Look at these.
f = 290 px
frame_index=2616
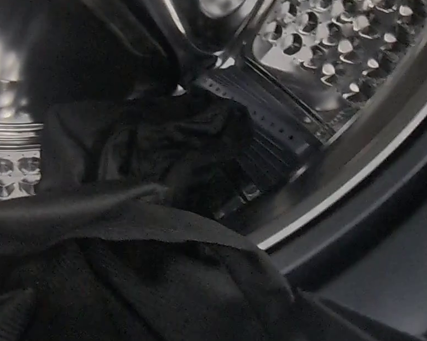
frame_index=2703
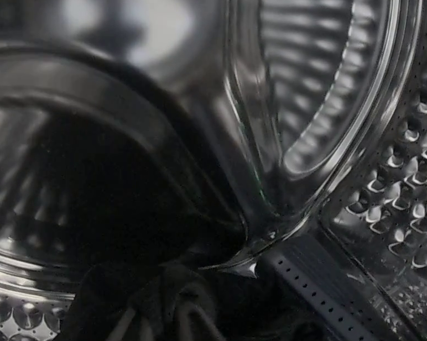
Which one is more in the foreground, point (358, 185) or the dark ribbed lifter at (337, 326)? It looks like the dark ribbed lifter at (337, 326) is nearer.
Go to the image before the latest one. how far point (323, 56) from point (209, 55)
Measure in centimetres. 12.1 cm or so.
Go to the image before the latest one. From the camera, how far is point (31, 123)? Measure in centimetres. It's roughly 25.4 cm from the lens.
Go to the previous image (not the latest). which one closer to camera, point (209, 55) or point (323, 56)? Point (323, 56) is nearer the lens.
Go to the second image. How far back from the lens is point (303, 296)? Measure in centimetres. About 20.7 cm.
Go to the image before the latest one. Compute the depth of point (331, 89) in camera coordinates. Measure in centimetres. Point (331, 89) sits about 25.2 cm away.
